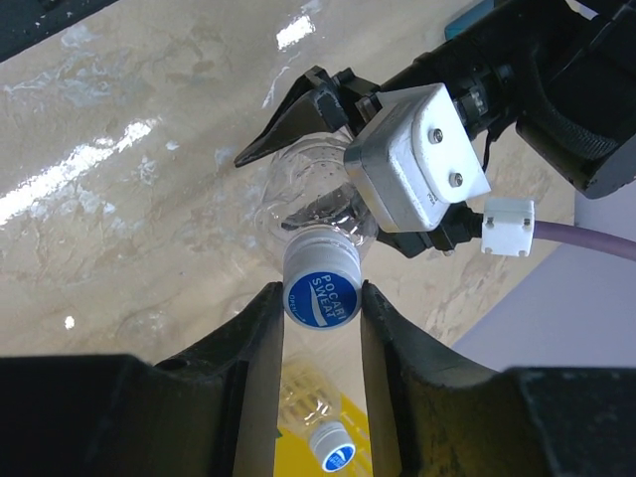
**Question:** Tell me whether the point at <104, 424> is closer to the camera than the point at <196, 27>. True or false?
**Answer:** True

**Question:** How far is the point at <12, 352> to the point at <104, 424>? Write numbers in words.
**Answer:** Four hundred eighteen millimetres

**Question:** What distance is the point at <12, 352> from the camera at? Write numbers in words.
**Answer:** Three hundred forty-six millimetres

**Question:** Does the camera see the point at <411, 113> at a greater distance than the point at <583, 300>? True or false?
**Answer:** False

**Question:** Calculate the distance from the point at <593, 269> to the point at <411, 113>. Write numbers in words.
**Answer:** Eight hundred two millimetres

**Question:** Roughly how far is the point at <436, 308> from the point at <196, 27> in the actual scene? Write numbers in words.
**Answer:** Five hundred forty-seven millimetres

